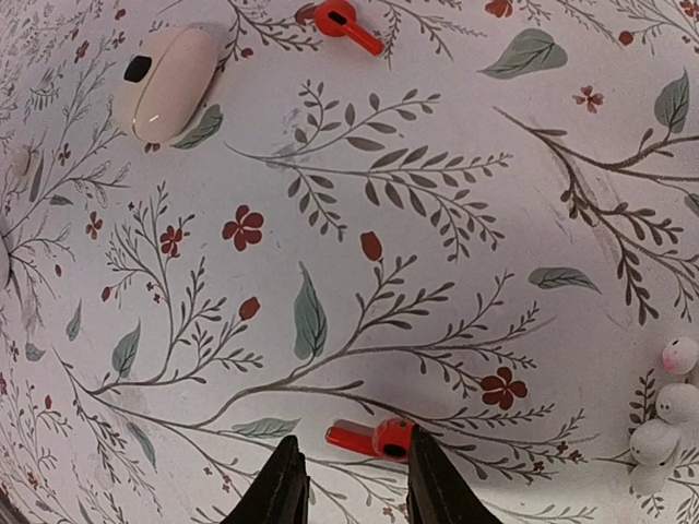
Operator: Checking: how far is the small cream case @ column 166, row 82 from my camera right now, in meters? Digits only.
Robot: 0.122
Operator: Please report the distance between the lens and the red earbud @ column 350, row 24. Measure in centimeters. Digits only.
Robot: 11.4
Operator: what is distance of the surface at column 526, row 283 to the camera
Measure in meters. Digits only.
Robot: 0.106
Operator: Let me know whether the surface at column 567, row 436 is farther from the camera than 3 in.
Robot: Yes
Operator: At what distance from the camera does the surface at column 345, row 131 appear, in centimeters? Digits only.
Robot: 12.4
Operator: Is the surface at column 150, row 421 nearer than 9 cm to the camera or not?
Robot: No
